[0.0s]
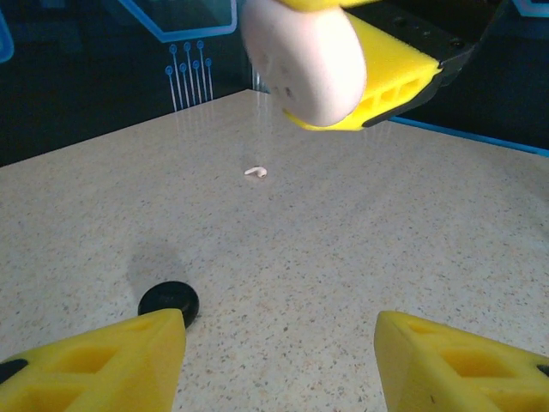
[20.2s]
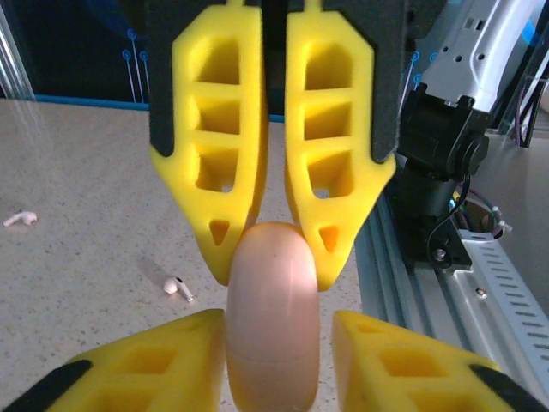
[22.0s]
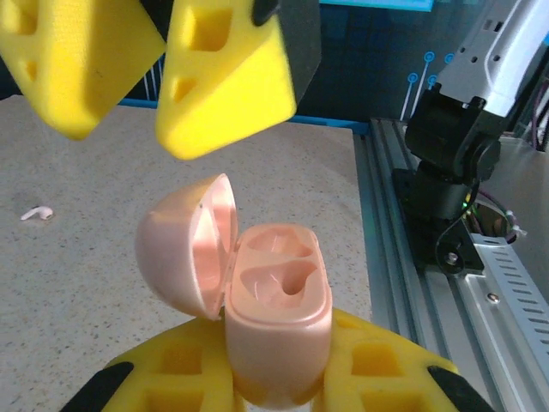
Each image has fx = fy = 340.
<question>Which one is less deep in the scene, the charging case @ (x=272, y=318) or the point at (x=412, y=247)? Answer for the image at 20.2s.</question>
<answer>the charging case @ (x=272, y=318)</answer>
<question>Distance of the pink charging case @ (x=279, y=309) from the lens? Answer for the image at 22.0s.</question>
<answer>5.7cm</answer>
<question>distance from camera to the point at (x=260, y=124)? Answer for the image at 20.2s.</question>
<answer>7.6cm</answer>
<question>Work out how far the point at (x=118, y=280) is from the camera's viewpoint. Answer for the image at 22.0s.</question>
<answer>31.8cm</answer>
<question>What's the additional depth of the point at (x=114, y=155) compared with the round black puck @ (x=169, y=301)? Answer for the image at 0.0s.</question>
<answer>27.4cm</answer>
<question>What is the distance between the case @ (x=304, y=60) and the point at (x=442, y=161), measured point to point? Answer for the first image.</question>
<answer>51.7cm</answer>
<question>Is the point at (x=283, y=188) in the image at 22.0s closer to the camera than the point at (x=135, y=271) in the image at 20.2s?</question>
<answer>no</answer>
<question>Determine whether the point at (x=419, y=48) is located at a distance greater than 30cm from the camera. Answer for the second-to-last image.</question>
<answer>yes</answer>
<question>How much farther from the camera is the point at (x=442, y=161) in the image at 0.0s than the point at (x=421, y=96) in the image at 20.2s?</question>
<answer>20.0cm</answer>
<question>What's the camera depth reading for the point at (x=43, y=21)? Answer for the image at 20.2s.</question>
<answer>64.4cm</answer>
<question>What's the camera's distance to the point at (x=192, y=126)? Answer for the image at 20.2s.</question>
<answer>7.6cm</answer>
